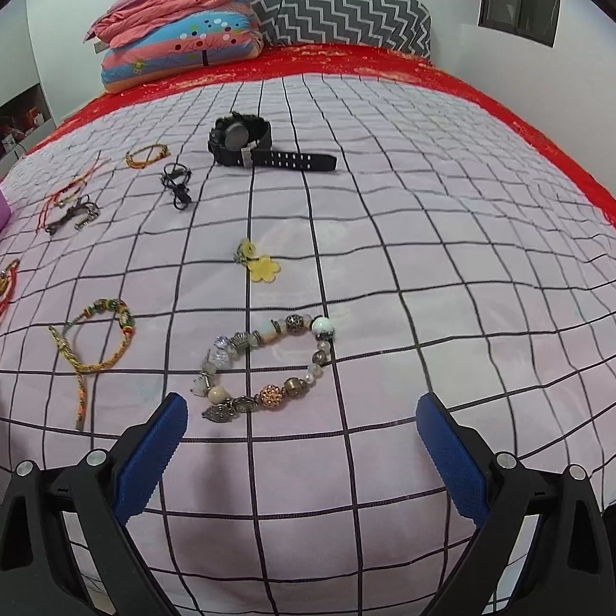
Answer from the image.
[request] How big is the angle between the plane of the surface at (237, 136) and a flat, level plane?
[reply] 88°.
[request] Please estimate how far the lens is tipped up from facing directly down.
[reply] 34°.
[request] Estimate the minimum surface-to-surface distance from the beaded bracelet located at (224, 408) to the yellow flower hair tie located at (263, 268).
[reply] 3 centimeters.
